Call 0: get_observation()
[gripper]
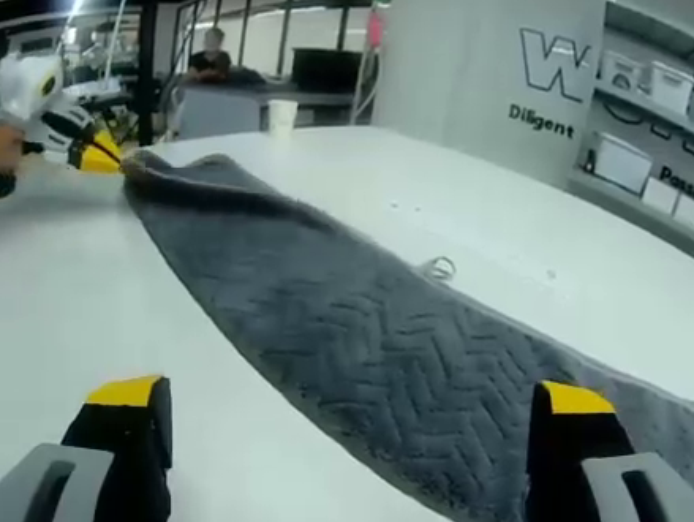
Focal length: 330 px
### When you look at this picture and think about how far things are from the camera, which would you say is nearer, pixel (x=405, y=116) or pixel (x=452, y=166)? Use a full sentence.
Weighing pixel (x=405, y=116) against pixel (x=452, y=166) for camera distance, the nearer is pixel (x=452, y=166).

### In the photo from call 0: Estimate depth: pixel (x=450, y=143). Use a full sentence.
Relative to the camera, pixel (x=450, y=143) sits at a depth of 249 centimetres.

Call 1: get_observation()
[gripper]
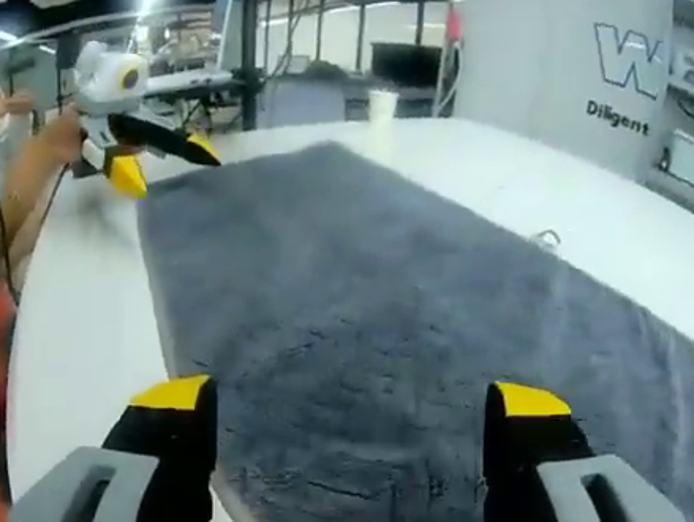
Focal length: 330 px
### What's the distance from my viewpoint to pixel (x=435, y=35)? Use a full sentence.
Pixel (x=435, y=35) sits 306 centimetres from the camera.

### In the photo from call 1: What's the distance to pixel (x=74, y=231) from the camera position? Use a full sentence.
The z-distance from the camera to pixel (x=74, y=231) is 28 centimetres.

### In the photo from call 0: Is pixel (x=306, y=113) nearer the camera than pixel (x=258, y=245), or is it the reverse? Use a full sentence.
Of pixel (x=306, y=113) and pixel (x=258, y=245), nearest the camera position is pixel (x=258, y=245).

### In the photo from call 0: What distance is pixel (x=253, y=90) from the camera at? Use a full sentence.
The distance from the camera to pixel (x=253, y=90) is 205 centimetres.

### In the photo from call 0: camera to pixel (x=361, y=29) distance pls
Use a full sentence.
Pixel (x=361, y=29) lies at roughly 310 centimetres from the camera.

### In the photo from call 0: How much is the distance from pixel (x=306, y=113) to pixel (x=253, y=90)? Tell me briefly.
Straight-line distance, pixel (x=306, y=113) to pixel (x=253, y=90): 51 centimetres.

